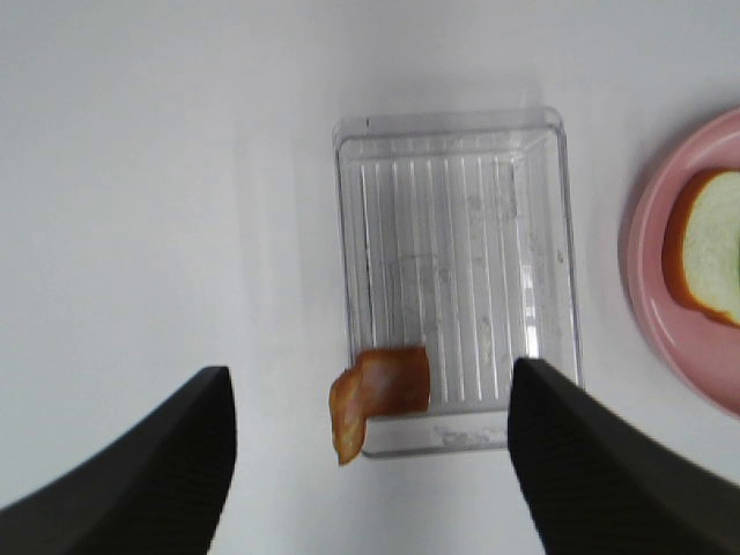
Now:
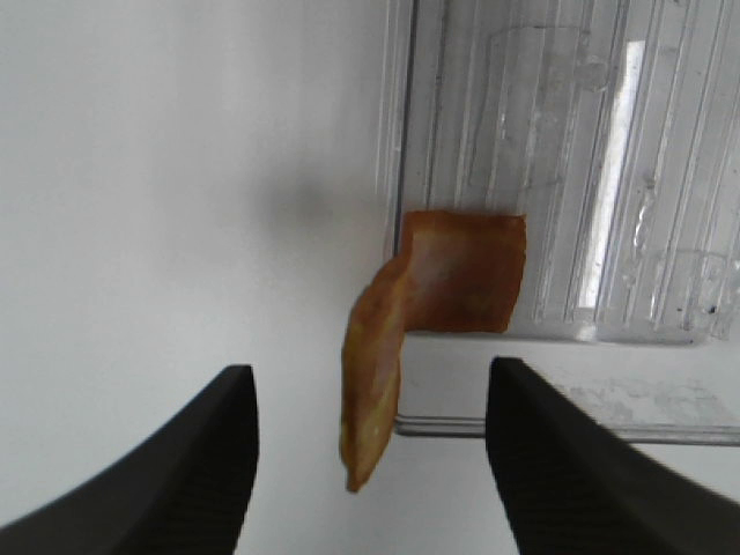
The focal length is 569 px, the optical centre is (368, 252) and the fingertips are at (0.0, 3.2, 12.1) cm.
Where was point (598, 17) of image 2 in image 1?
[440, 248]
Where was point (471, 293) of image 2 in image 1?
[405, 391]
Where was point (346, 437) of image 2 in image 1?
[336, 441]
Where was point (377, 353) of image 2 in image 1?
[346, 406]
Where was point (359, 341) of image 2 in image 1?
[335, 398]
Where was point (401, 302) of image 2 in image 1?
[358, 388]
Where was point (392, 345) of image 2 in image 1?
[355, 406]
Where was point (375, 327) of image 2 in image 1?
[343, 394]
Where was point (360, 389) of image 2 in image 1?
[339, 420]
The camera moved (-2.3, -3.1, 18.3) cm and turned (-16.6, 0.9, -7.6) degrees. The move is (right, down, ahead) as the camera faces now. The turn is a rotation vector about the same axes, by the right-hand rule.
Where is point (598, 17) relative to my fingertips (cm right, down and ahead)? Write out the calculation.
Match in image 1: (440, 248)
Lens distortion: small
Corrected for the turn = (440, 248) rotated by (16.6, -0.9, 7.6) degrees = (445, 88)
Parallax in x = 445 - 598 = -153 px
Pixels from centre = 445 - 368 = 77 px
Depth = (focal length * move right - pixels from centre * move ahead) / parallax = (569 * (-2.3) - 77 * 18.3) / (-153) = (-1308.7 - 1409.1) / (-153) = -2717.8 / (-153) = 17.8 cm
Right of the camera: about 7.1 cm
Down from the camera: about -7.2 cm
From the fingertips = (right, down, depth) - fingertips = (7.1, -7.2, 17.8) - (0.0, 3.2, 12.1) = (7.1, -10.4, 5.7) cm
Would the fingertips close on that exact spot? no
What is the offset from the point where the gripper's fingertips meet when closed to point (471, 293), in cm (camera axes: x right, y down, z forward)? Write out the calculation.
Match in image 1: (405, 391)
Lens distortion: small
Corrected for the turn = (405, 391) rotated by (16.6, -0.9, 7.6) degrees = (388, 227)
Parallax in x = 388 - 471 = -83 px
Pixels from centre = 388 - 368 = 20 px
Depth = (focal length * move right - pixels from centre * move ahead) / parallax = (569 * (-2.3) - 20 * 18.3) / (-83) = (-1308.7 - 366) / (-83) = -1674.7 / (-83) = 20.2 cm
Right of the camera = (x - centre x) * depth / focal length = (471 - 368) * 20.2 / 569 = 3.7 cm
Down from the camera = (y - centre y) * depth / focal length = (293 - 252) * 20.2 / 569 = 1.5 cm
From the fingertips = (right, down, depth) - fingertips = (3.7, 1.5, 20.2) - (0.0, 3.2, 12.1) = (3.7, -1.7, 8.1) cm
Would the fingertips close on that exact spot? no
